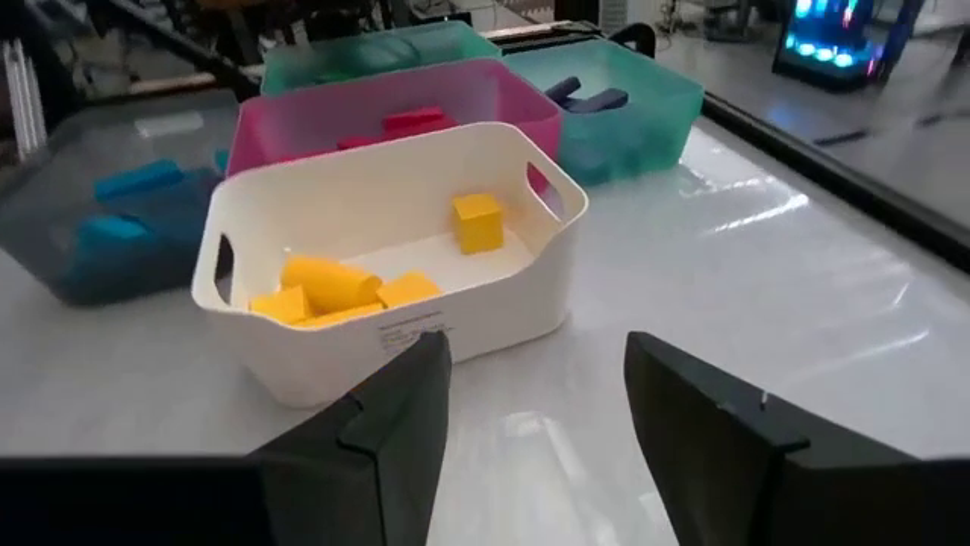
| sideways offset of the smooth white handled bin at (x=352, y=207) from fingertips (millimetres; positive means right) | -101 |
| the smooth white handled bin forward separation from fingertips along the gripper's pointing direction (millimetres) | 241 |
